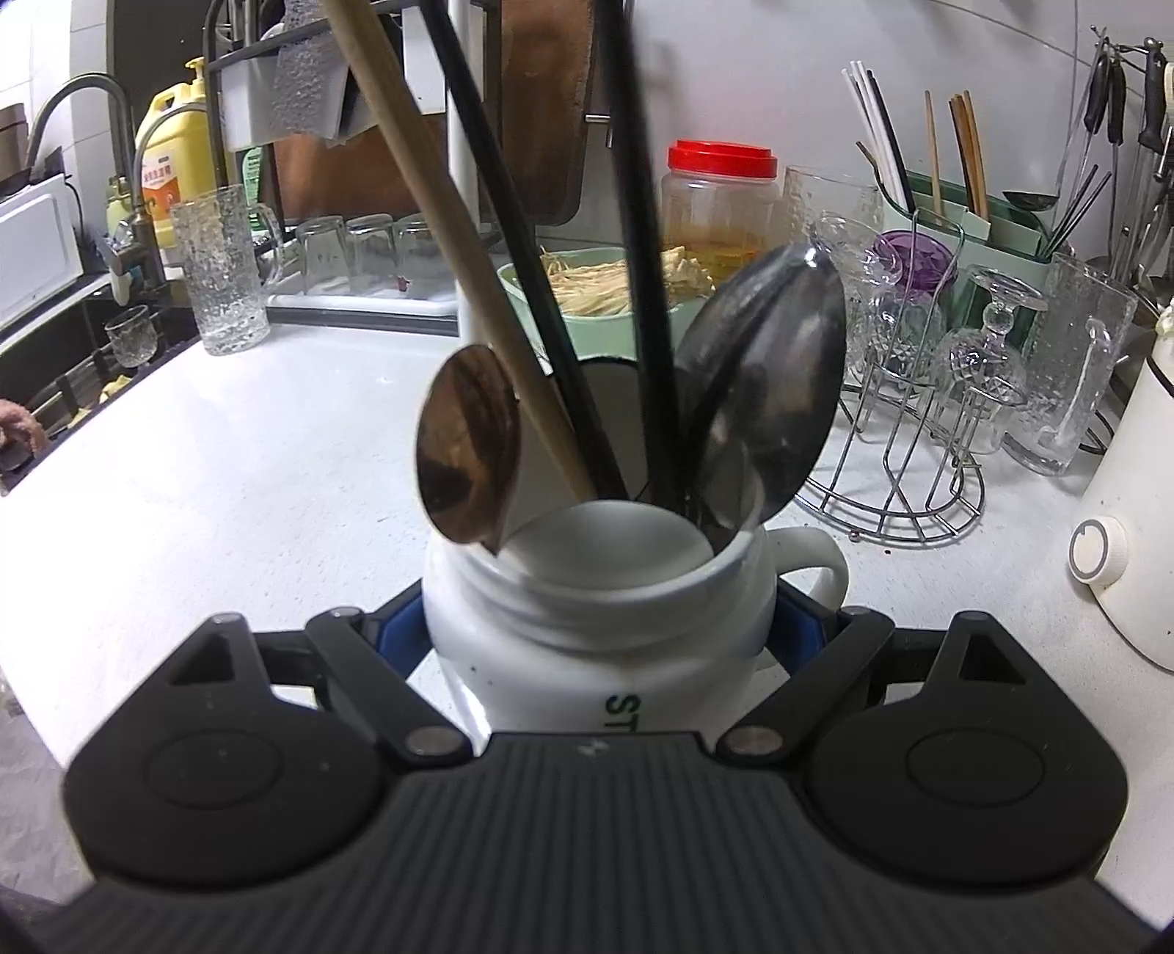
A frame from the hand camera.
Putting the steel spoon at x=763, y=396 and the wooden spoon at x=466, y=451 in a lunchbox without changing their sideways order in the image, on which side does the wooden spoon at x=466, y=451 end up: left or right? left
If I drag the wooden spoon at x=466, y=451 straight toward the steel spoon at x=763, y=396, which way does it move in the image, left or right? right
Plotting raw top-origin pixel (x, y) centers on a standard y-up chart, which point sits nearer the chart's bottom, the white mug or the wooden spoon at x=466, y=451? the wooden spoon
